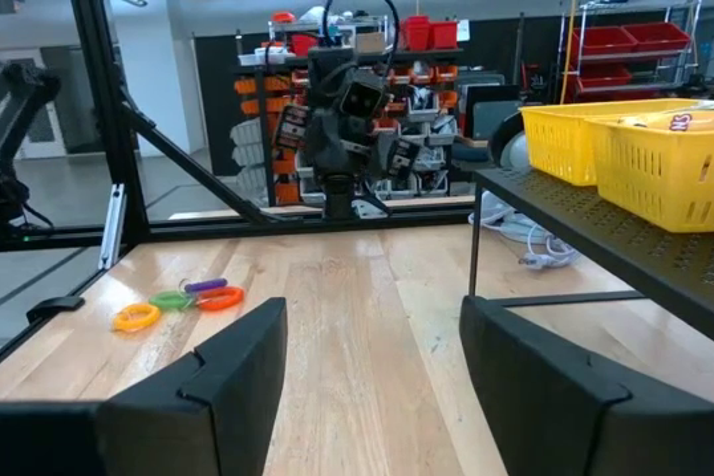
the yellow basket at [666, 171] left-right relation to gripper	Right.
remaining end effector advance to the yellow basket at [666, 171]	13.2 cm.
